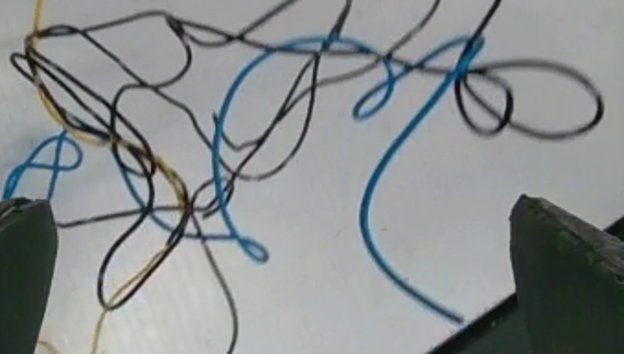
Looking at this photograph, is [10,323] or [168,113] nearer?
[10,323]

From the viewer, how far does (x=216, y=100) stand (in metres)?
0.330

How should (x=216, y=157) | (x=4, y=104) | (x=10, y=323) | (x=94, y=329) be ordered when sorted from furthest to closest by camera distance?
(x=216, y=157), (x=94, y=329), (x=4, y=104), (x=10, y=323)

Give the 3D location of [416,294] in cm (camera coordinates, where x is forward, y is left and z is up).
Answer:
(39.9, -5.1, -5.7)

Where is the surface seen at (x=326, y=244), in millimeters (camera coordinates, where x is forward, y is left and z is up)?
(366, -6, -30)

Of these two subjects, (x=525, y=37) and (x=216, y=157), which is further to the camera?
(x=525, y=37)

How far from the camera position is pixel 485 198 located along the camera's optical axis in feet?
1.385

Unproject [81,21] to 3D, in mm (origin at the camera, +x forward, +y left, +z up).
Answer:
(296, 87, 59)

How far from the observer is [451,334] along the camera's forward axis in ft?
1.362

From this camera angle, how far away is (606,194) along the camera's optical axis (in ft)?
1.572

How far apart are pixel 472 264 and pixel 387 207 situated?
66 mm

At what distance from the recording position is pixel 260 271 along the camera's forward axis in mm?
347

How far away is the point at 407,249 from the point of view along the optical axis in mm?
394

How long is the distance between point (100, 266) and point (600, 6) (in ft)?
1.067

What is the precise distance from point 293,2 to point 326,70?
3.4 centimetres

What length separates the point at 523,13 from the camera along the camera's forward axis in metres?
0.430

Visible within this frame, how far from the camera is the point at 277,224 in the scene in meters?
0.351

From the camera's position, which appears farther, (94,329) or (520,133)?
(520,133)

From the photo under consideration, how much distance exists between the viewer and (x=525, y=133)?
43.7cm

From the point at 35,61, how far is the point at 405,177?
0.603 feet

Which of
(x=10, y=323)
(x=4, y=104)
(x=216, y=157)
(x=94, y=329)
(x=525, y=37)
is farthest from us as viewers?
(x=525, y=37)

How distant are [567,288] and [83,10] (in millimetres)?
228

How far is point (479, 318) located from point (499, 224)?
5.0cm
